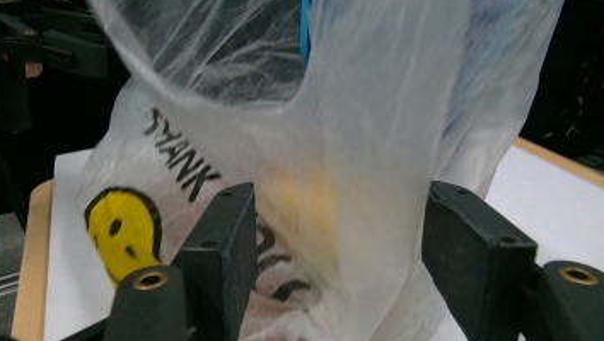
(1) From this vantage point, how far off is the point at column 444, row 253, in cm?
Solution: Approximately 9 cm.
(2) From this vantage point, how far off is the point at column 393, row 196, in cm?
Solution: Approximately 11 cm.
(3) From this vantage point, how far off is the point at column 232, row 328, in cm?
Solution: Approximately 7 cm.
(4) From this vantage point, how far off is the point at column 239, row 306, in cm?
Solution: Approximately 8 cm.
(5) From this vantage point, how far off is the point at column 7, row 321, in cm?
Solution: Approximately 102 cm.
